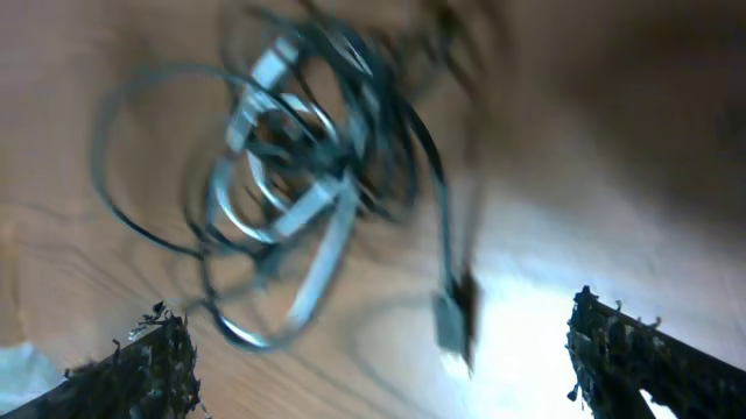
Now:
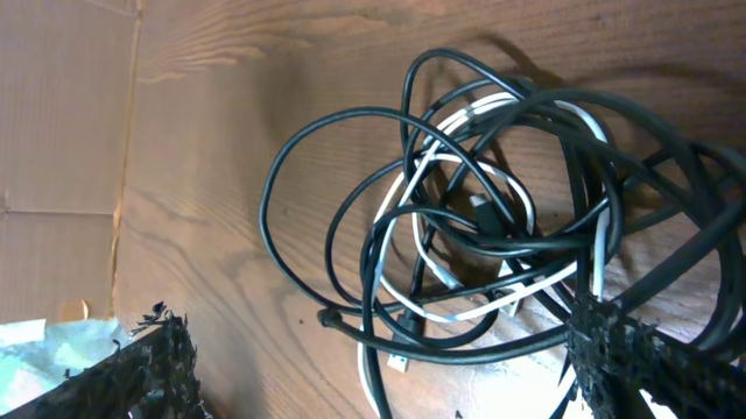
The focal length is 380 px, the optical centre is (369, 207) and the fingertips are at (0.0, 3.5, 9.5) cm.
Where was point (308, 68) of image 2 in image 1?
[153, 41]
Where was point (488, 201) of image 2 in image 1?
[301, 134]
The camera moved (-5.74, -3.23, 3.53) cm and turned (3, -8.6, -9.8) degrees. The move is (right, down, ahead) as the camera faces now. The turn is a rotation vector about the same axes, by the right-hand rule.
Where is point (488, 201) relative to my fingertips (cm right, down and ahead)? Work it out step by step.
Match in image 1: (301, 134)
Lens distortion: small
With the camera's turn undone = (301, 134) rotated by (-3, 8.6, 9.8) degrees = (370, 150)
Parallax in x = 370 - 488 = -118 px
Pixels from centre = 370 - 369 = 1 px
Depth = (focal length × move right - pixels from centre × move ahead) / parallax = (380 × (-5.74) - 1 × 3.53) / (-118) = (-2181.2 - 3.53) / (-118) = -2184.73 / (-118) = 18.5 cm
Right of the camera = (x - centre x) × depth / focal length = (488 - 369) × 18.5 / 380 = 5.8 cm
Down from the camera = (y - centre y) × depth / focal length = (201 - 207) × 18.5 / 380 = -0.3 cm
Offset = (right, down, depth) - fingertips = (5.8, -0.3, 18.5) - (0.0, 3.5, 9.5) = (5.8, -3.8, 9.0) cm
Between the fingers? no
